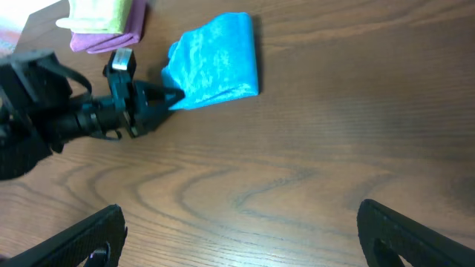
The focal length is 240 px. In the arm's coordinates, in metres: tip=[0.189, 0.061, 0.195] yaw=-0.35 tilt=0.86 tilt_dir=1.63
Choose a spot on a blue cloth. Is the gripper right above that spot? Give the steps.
Blue cloth: pixel (210, 70)
Spot straight below the gripper: (312, 220)
Offset right in the picture ≈ -0.123 m
Offset up in the picture ≈ 0.213 m
Picture right, in the arm's axes = (cos(yaw), sin(yaw)) = (cos(-0.35), sin(-0.35)) = (0.939, -0.343)
Picture up, in the arm's axes = (-sin(yaw), cos(yaw)) = (0.343, 0.939)
Move = offset right × picture right + offset up × picture up = -0.123 × (0.939, -0.343) + 0.213 × (0.343, 0.939) = (-0.042, 0.242) m
New position = tip + move = (0.189, 0.061) + (-0.042, 0.242) = (0.147, 0.303) m
Distance to move = √((-0.042)² + 0.242²) = 0.246 m
Lined up (within 0.02 m)? 0.246 ≥ 0.02, so no
